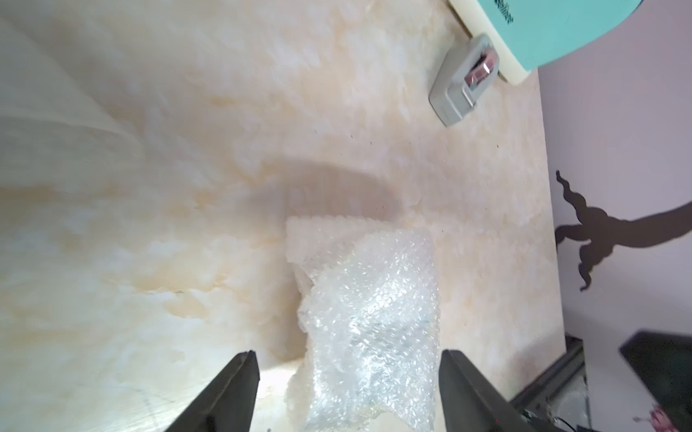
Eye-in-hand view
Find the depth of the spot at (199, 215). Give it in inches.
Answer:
7.9
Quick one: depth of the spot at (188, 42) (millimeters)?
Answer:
206
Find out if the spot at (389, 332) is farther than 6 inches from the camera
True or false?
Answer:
True.
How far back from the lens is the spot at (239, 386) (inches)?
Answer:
3.2
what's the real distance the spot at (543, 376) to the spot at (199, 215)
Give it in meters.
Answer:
0.603
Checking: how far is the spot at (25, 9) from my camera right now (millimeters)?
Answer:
158
